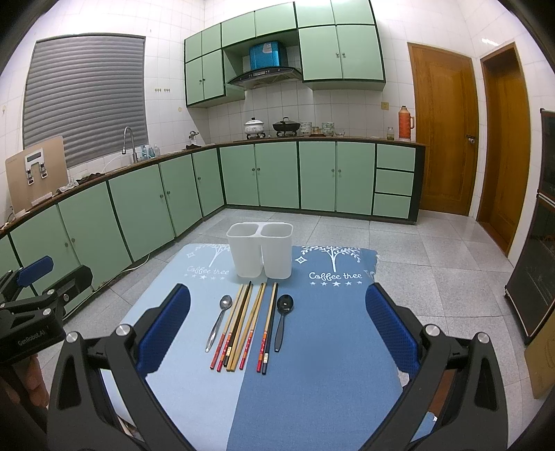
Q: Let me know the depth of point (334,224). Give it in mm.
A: The depth is 1940mm.
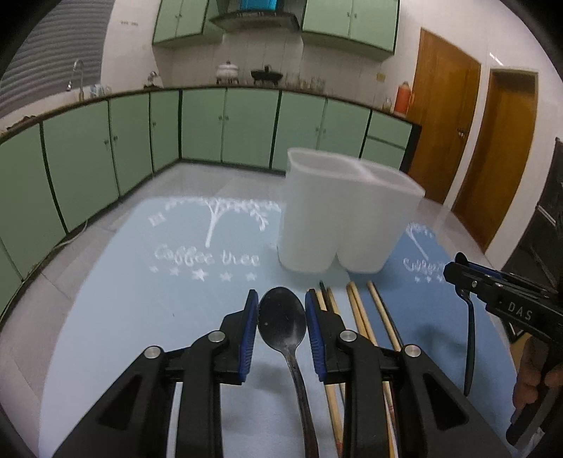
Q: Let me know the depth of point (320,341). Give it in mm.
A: The depth is 76mm.
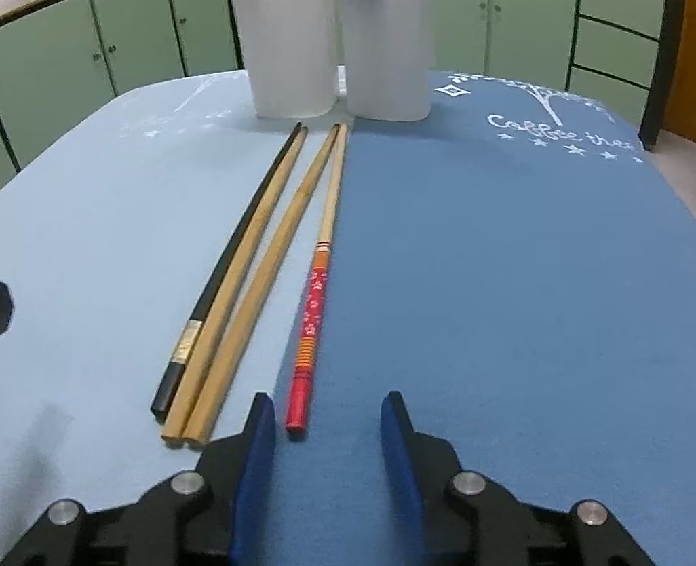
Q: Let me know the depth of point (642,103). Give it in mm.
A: The depth is 1340mm.
